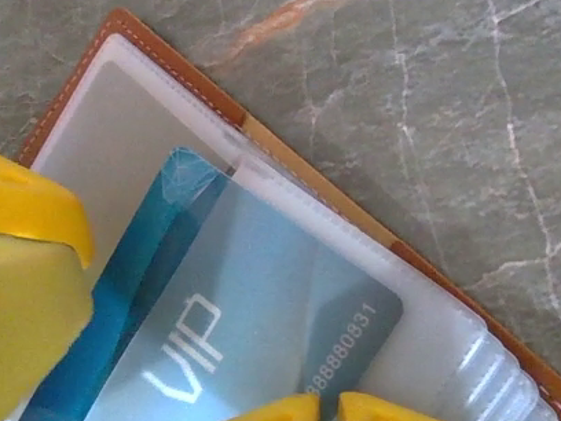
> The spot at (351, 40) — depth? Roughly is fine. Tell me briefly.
112 mm or so.
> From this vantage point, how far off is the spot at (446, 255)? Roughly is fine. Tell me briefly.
Close to 94 mm.
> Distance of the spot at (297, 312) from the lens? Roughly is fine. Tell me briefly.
Looks like 95 mm.
